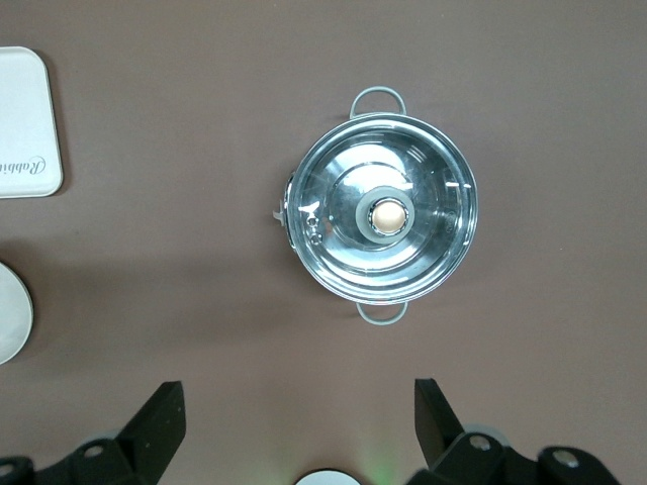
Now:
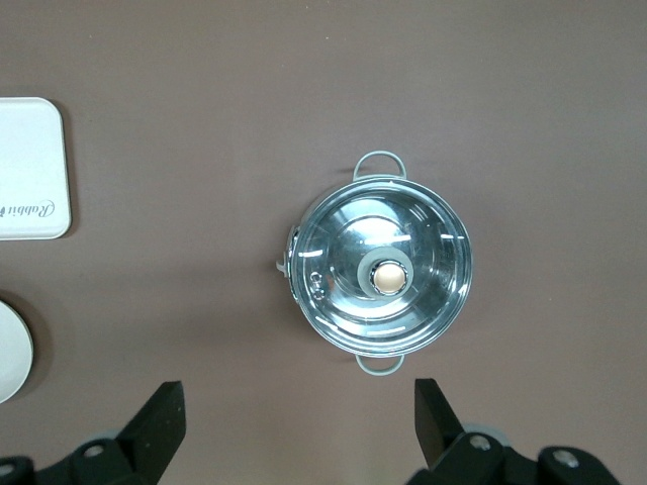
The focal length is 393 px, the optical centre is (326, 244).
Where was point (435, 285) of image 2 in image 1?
[439, 228]
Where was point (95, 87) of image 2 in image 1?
[79, 35]
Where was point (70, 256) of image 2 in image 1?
[64, 214]
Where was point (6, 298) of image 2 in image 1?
[4, 259]
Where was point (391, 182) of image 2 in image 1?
[389, 119]
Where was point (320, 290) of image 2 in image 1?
[318, 234]
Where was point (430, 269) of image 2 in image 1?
[434, 212]
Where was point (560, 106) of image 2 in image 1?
[573, 40]
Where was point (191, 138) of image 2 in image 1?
[182, 87]
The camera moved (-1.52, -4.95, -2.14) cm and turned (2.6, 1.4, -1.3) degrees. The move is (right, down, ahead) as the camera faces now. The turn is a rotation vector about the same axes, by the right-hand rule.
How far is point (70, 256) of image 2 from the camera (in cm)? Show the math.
Same point in image 1: (64, 214)
Lens distortion: small
Without the rotation = (64, 214) rotated by (-2.6, -1.4, 1.3) degrees = (51, 225)
Shift in y = 225 - 256 = -31 px
Pixels from centre = 225 - 244 = -19 px
Depth = (focal length × move down - pixels from centre × move ahead) / shift = (393 × (-4.95) - (-19) × (-2.14)) / (-31) = (-1945.35 - 40.66) / (-31) = -1986.01 / (-31) = 64.1 cm
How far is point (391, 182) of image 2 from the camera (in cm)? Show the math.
Same point in image 1: (389, 119)
Lens distortion: small
Without the rotation = (389, 119) rotated by (-2.6, -1.4, 1.3) degrees = (381, 140)
Shift in y = 140 - 182 = -42 px
Pixels from centre = 140 - 244 = -104 px
Depth = (focal length × move down - pixels from centre × move ahead) / shift = (393 × (-4.95) - (-104) × (-2.14)) / (-42) = (-1945.35 - 222.56) / (-42) = -2167.91 / (-42) = 51.6 cm
